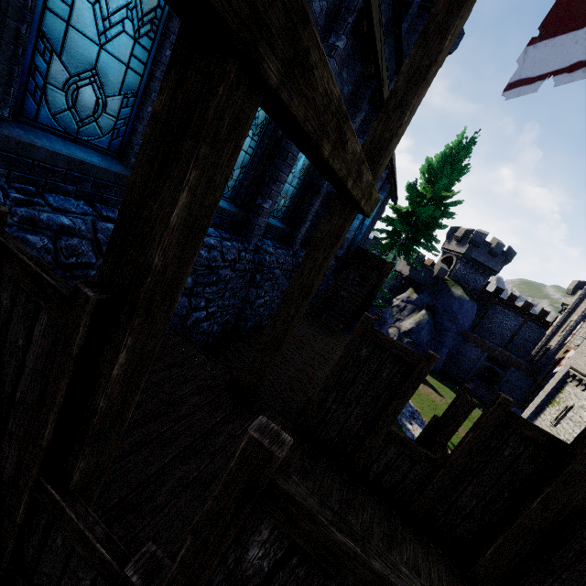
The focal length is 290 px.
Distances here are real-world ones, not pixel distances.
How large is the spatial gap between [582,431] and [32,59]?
7161 mm

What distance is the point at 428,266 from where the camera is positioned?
127 ft

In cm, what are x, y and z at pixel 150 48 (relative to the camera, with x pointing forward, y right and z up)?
(389, -189, 325)

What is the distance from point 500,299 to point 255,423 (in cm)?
4943

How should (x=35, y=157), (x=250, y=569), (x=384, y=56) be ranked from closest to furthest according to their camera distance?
(x=250, y=569), (x=35, y=157), (x=384, y=56)

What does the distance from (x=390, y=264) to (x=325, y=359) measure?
877 cm

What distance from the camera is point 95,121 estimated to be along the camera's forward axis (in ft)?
12.5

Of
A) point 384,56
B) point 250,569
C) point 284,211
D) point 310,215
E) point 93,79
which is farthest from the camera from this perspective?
point 384,56

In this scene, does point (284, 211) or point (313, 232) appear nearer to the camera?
point (284, 211)

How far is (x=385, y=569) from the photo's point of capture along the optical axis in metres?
0.98

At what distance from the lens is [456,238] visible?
131 ft

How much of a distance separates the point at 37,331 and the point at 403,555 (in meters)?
4.50

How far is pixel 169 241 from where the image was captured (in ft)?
4.37

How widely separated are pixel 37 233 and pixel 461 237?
4435 cm

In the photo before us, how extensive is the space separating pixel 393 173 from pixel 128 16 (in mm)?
16778

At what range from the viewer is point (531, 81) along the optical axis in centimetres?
305

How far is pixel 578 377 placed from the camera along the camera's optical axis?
969 inches

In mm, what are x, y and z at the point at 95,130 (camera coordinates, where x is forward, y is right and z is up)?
(3854, -2595, 2137)

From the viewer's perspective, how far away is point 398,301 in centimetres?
3838

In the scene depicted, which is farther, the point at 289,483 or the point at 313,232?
the point at 313,232

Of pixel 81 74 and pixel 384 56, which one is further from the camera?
pixel 384 56

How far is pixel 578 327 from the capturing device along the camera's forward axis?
32.1 meters

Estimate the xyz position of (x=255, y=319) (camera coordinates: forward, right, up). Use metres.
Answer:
(9.94, -1.26, -0.89)
